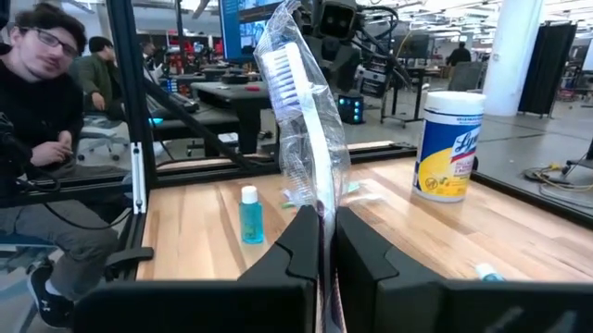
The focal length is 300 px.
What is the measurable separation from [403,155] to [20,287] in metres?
1.706

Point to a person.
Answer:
(46, 102)

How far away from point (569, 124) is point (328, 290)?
6.901 meters

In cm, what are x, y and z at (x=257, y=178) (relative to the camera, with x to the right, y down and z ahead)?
(-9.7, 2.3, 73.4)

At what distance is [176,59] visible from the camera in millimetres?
4607

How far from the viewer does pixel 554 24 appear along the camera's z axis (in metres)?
5.049

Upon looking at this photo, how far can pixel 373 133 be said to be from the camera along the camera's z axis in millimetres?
4766

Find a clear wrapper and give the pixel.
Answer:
(301, 110)

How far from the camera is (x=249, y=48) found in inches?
54.44

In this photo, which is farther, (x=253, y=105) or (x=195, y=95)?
(x=195, y=95)

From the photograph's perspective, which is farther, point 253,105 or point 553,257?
point 253,105

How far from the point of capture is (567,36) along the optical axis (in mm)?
4986

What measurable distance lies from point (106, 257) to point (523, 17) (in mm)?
6579

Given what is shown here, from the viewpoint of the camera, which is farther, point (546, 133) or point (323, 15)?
point (546, 133)

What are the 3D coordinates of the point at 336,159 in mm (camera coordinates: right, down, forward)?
(14, -3, 108)

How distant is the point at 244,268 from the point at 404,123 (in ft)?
18.002

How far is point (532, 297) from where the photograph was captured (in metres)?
0.034

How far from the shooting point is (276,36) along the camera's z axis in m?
0.122

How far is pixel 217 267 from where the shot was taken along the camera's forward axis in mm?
418
